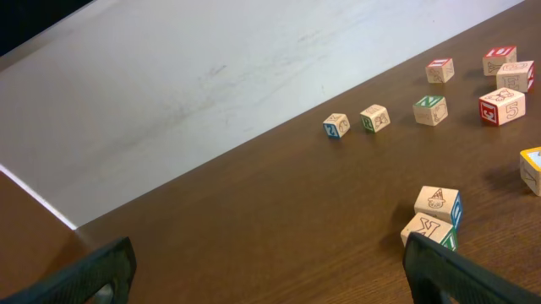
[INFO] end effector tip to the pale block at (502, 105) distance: 14 in
